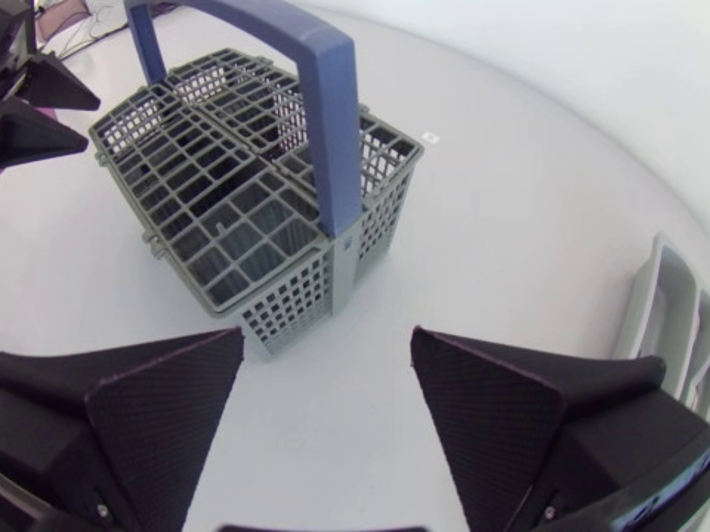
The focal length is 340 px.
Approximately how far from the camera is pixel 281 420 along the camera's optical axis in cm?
22.0

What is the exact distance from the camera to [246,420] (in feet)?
0.71

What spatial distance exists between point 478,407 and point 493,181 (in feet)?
1.05

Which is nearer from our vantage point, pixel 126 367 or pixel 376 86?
pixel 126 367

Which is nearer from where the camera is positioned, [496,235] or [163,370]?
[163,370]

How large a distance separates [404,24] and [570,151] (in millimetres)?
388

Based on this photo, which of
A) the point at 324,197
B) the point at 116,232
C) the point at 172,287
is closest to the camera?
the point at 324,197

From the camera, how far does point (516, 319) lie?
26.6cm

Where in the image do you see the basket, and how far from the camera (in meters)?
(241,192), 0.164 meters

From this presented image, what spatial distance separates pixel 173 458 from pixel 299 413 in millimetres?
173

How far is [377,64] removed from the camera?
0.44 m

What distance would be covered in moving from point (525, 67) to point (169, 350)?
0.62 m

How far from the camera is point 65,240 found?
0.904ft

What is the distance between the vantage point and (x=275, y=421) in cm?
21.9

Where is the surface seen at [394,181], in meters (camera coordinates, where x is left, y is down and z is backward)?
(-0.023, -0.048, -0.188)

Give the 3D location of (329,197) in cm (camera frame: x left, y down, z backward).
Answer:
(1.1, -2.8, -13.7)

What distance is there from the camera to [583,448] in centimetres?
3.7

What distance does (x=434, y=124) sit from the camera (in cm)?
37.8
